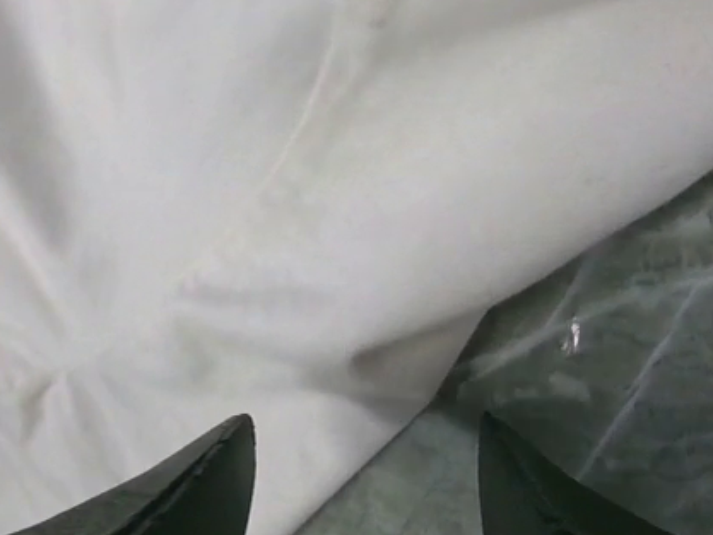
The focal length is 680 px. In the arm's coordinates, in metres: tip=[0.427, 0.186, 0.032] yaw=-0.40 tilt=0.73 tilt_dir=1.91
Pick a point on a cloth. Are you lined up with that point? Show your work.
Cloth: pixel (156, 190)
Going straight down, the gripper lands at: (394, 411)
Error right in the picture ≈ -0.071 m
Error up in the picture ≈ 0.048 m
Picture right, in the arm's axes = (cos(yaw), sin(yaw)) = (cos(-0.40), sin(-0.40)) = (0.921, -0.389)
Picture up, in the arm's axes = (-sin(yaw), cos(yaw)) = (0.389, 0.921)
Move = error right · picture right + error up · picture up = -0.071 · (0.921, -0.389) + 0.048 · (0.389, 0.921) = (-0.047, 0.072) m
New position = tip + move = (0.427, 0.186) + (-0.047, 0.072) = (0.380, 0.258) m
Length of the move = √((-0.047)² + 0.072²) = 0.086 m
Lined up (within 0.02 m)? 0.086 ≥ 0.02, so no
